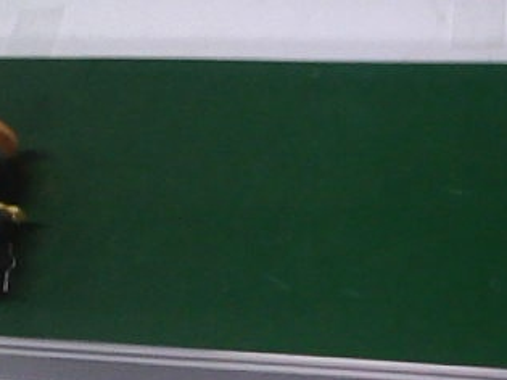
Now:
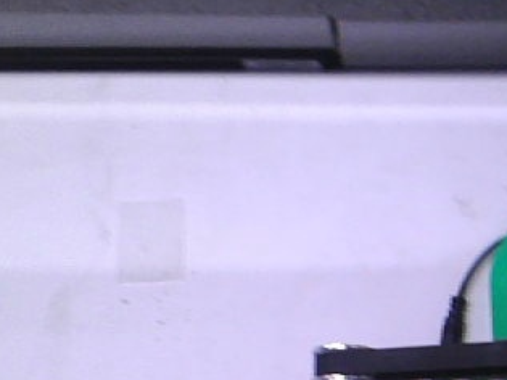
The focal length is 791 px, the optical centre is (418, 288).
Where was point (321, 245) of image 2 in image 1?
out of view
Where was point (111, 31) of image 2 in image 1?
out of view
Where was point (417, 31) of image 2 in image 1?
out of view
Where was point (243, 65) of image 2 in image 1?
out of view
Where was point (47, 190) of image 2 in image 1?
out of view
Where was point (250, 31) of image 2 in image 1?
out of view
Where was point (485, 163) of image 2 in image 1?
out of view
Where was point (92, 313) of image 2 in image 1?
hidden
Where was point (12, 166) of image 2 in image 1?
out of view
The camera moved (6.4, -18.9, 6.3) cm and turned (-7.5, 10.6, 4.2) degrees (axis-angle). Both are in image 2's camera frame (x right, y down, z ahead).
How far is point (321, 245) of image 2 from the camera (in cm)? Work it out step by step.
Same point in image 1: out of view, so can't triangulate
Depth by eye ≈ 37.2 cm
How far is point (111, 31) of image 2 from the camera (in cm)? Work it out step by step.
Same point in image 1: out of view, so can't triangulate
Depth by eye ≈ 36.7 cm
